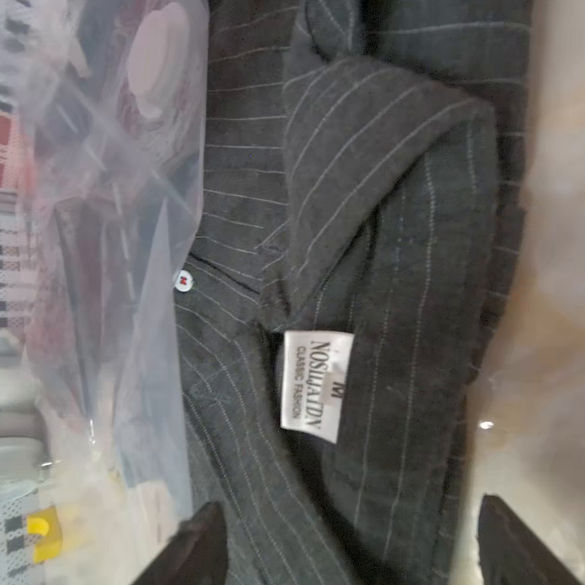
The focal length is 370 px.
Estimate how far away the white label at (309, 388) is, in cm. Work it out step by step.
Real size ≈ 3.7 cm
Edge pixels: (303, 432), (319, 331)
Apparent size = sqrt((319 - 303)^2 + (432 - 331)^2) = 102 px
Distance from the camera = focal length * real size / apparent size = 370 * 3.7 / 102 = 13.4 cm
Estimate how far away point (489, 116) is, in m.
0.097
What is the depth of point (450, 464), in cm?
12.4
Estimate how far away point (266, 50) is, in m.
0.168
